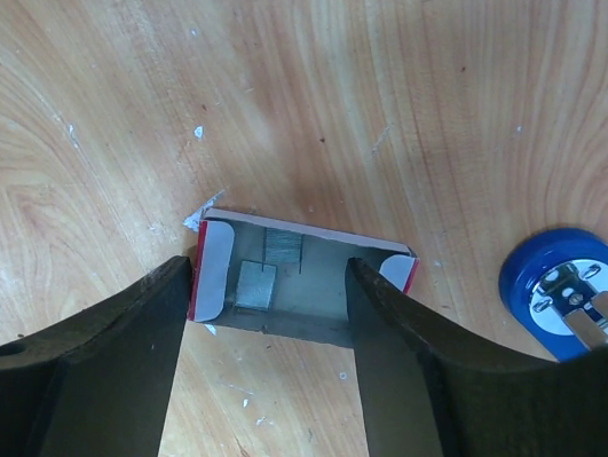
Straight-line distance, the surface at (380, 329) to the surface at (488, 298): 2.9 inches.
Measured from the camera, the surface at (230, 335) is 6.5 inches away.
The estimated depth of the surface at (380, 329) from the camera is 4.0 inches.
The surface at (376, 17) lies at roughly 4.8 inches from the camera.
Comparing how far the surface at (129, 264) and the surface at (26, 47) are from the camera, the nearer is the surface at (26, 47).
